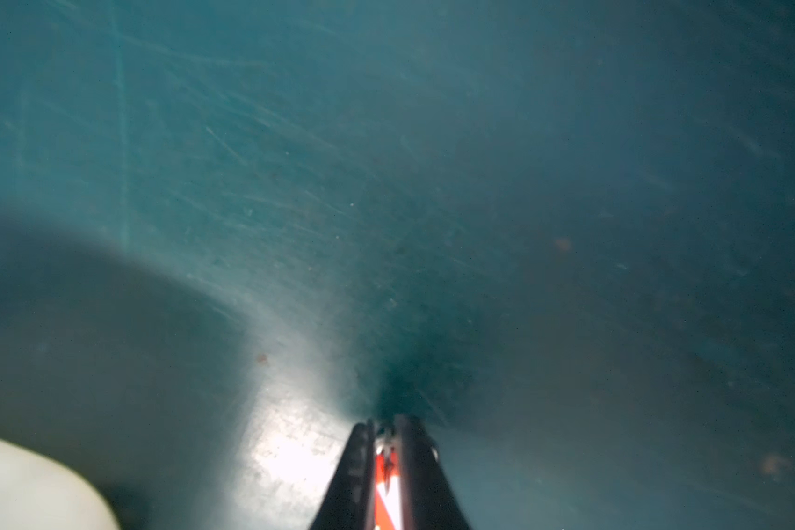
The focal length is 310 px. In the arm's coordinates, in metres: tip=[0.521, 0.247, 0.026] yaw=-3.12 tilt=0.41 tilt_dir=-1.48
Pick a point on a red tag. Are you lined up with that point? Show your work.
Red tag: at (386, 485)
Going straight down, the gripper lands at: (394, 444)
Offset right in the image ≈ -0.002 m
Offset up in the image ≈ -0.006 m
Image right, in the arm's axes = (cos(yaw), sin(yaw)) = (cos(-3.12), sin(-3.12)) = (-1.000, -0.022)
Image up, in the arm's axes = (-sin(yaw), cos(yaw)) = (0.022, -1.000)
Move = offset right × image right + offset up × image up = -0.002 × (-1.000, -0.022) + (-0.006) × (0.022, -1.000) = (0.002, 0.006) m
Goal = tip + move = (0.521, 0.247) + (0.002, 0.006) = (0.523, 0.253) m
Length of the move = √(0.002² + 0.006²) = 0.006 m
Lined up (within 0.02 m)? 0.006 < 0.02, so yes
